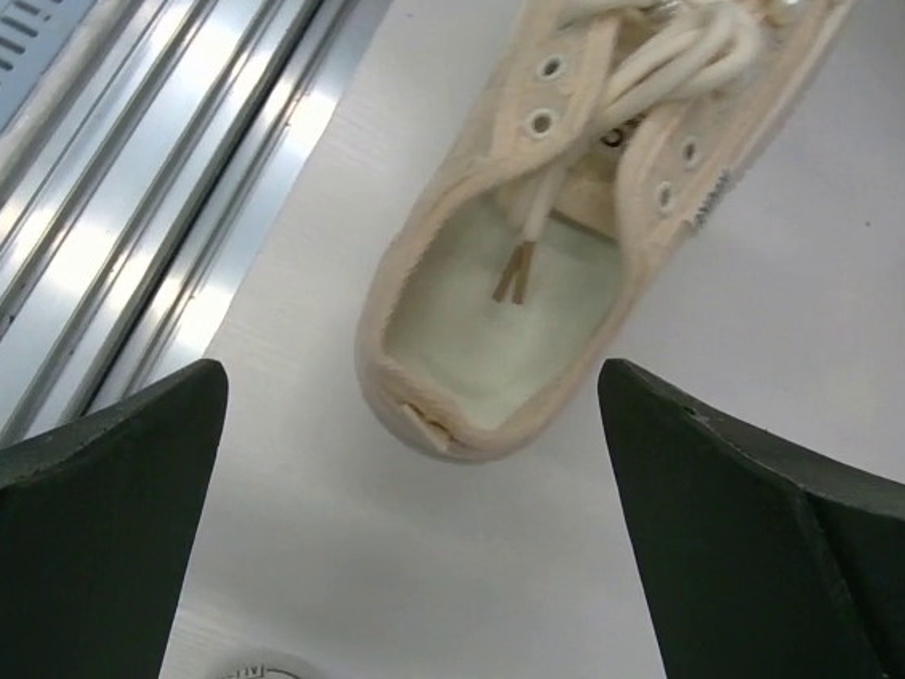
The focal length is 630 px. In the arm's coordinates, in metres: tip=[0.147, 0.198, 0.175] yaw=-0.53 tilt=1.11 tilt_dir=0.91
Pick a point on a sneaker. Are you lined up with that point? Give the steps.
Sneaker: at (673, 29)
Where the gripper would land if lowered straight down: (394, 389)
Error right in the picture: about 0.060 m
Error up in the picture: about 0.090 m
Picture right, in the arm's axes = (cos(yaw), sin(yaw)) = (cos(-0.53), sin(-0.53)) = (0.863, -0.506)
Picture up, in the arm's axes = (-sin(yaw), cos(yaw)) = (0.506, 0.863)
Move = error right * picture right + error up * picture up = 0.060 * (0.863, -0.506) + 0.090 * (0.506, 0.863) = (0.097, 0.047) m
Goal = tip + move = (0.147, 0.198) + (0.097, 0.047) = (0.244, 0.245) m
Length of the move = sqrt(0.097^2 + 0.047^2) = 0.108 m
Lined up (within 0.02 m)? 0.108 >= 0.02, so no
